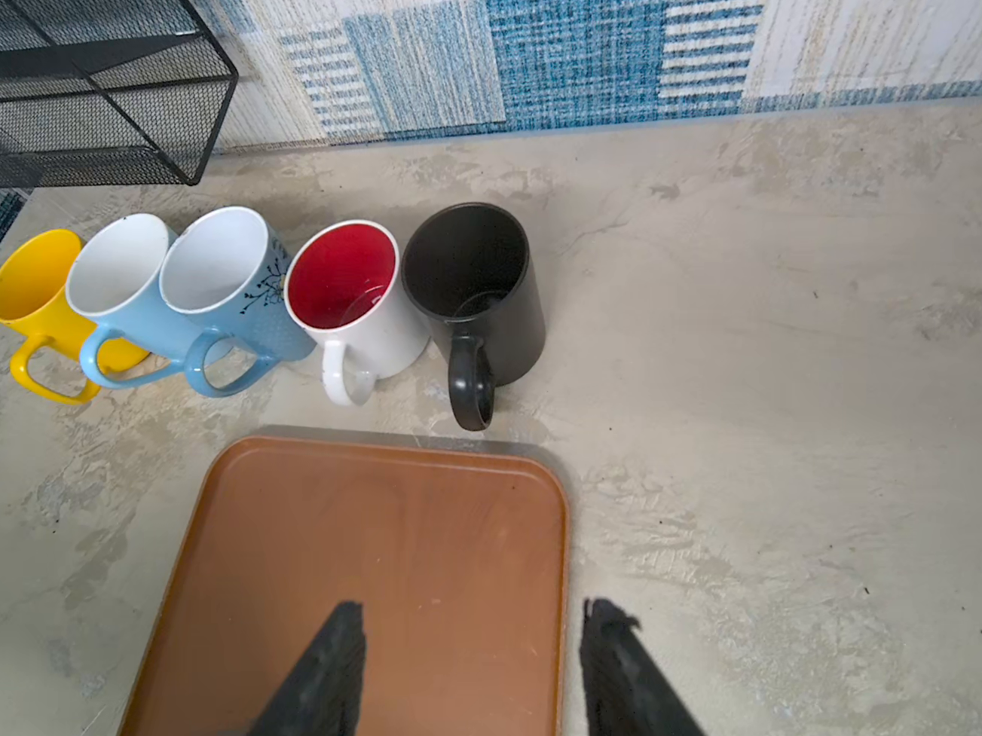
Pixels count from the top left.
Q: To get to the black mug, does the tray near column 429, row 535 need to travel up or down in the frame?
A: up
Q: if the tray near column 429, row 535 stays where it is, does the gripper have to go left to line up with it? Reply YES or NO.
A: YES
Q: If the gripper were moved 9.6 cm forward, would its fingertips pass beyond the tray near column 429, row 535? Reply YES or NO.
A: NO
